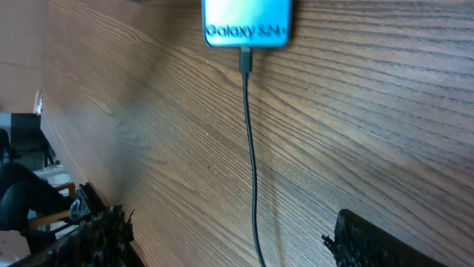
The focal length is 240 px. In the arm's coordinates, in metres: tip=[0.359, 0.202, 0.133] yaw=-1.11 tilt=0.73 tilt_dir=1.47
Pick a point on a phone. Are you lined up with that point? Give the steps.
Phone: at (249, 23)
Where the gripper would land, going straight down: (334, 164)
Offset right in the image ≈ -0.061 m
Offset up in the image ≈ 0.120 m
Image right, in the arm's axes = (cos(yaw), sin(yaw)) = (cos(-1.11), sin(-1.11)) = (0.445, -0.896)
Image up, in the arm's axes = (-sin(yaw), cos(yaw)) = (0.896, 0.445)
Move = offset right × image right + offset up × image up = -0.061 × (0.445, -0.896) + 0.120 × (0.896, 0.445) = (0.080, 0.108) m
Target = tip + move = (0.359, 0.202) + (0.080, 0.108) = (0.439, 0.310) m
Length of the move = √(0.080² + 0.108²) = 0.134 m
Lined up (within 0.02 m)? 0.134 ≥ 0.02, so no
